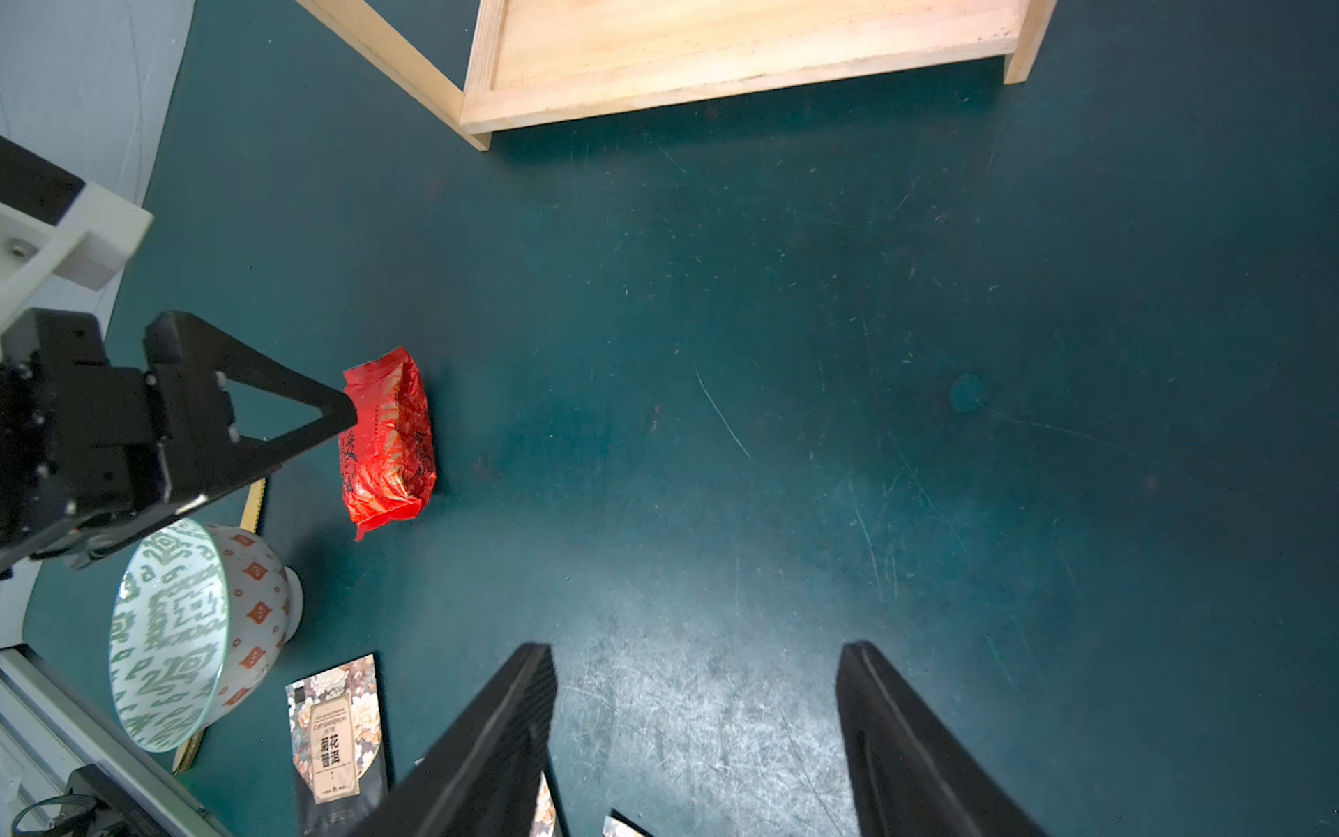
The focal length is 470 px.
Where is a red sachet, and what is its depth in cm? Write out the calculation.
Location: (388, 466)
Endpoints: (378, 360), (393, 520)
Apparent span = sqrt((393 - 378)^2 + (520 - 360)^2) = 161 px
Real span: about 9.0 cm
Depth = focal length * real span / apparent span = 470 * 9.0 / 161 = 26.3 cm
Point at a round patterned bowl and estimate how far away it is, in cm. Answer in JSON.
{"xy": [206, 614], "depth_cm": 31.1}
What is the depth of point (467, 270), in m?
0.306
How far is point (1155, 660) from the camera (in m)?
0.162
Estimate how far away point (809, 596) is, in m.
0.203
